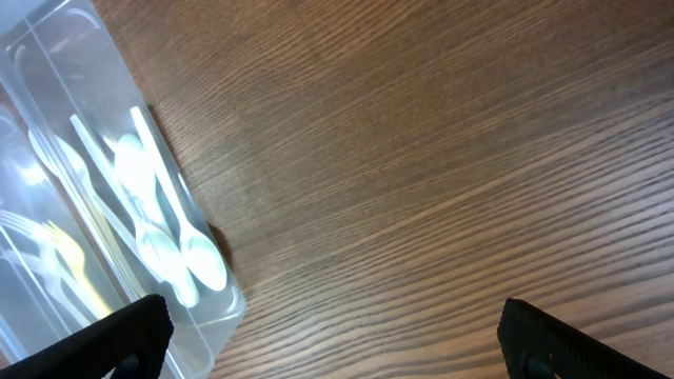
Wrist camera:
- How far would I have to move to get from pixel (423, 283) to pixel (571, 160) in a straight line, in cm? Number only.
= 13.1
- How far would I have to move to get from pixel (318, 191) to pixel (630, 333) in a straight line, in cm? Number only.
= 24.2
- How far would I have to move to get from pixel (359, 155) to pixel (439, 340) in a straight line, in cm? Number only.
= 16.2
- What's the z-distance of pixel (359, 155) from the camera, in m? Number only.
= 0.245
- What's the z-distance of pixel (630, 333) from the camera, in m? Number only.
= 0.238
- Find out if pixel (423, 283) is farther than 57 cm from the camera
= nope
